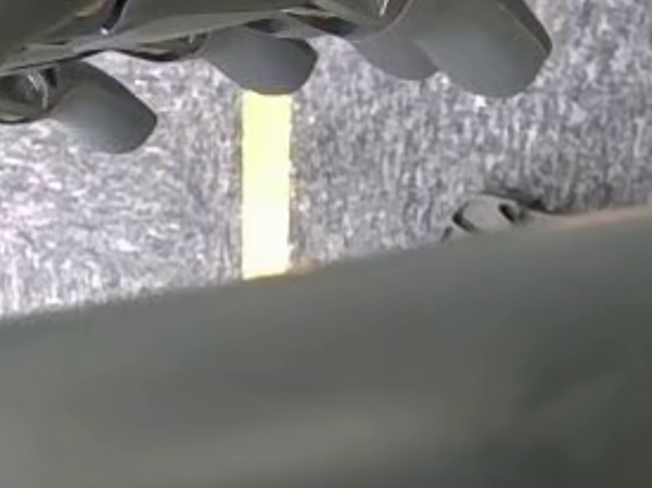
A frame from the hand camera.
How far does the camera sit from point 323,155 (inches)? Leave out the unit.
31.8
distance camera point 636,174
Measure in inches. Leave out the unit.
27.1
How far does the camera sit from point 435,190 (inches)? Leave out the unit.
30.1
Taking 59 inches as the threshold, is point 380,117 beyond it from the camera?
No.
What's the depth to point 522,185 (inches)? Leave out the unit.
28.7
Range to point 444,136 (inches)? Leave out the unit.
29.6
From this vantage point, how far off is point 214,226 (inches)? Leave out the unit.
31.9
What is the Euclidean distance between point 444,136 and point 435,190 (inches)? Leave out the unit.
1.6
